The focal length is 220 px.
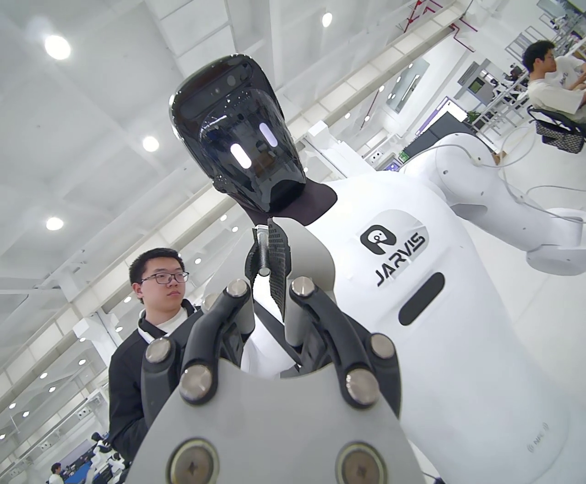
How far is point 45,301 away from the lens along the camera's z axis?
3861 mm

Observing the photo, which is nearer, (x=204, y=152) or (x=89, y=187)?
(x=204, y=152)

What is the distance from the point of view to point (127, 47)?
2.253 metres

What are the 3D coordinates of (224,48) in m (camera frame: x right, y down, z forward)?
(-0.758, -2.464, 2.814)

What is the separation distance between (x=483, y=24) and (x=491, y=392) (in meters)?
6.761

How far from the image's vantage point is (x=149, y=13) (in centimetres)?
214.3

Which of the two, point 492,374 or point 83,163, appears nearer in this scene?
point 492,374

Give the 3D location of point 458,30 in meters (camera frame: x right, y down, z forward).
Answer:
(3.882, -4.458, 4.238)

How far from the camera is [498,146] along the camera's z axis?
11.612ft

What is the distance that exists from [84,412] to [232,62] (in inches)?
268.76

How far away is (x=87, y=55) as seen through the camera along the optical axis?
2.082m

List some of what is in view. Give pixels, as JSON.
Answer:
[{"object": "bolt", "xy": [262, 251]}]

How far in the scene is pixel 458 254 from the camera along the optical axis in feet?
0.747

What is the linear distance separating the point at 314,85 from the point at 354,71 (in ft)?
3.393

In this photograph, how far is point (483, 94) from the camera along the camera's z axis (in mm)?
4077

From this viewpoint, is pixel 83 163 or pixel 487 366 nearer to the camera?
pixel 487 366

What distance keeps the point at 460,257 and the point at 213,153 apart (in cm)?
32.9

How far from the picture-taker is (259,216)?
37.5cm
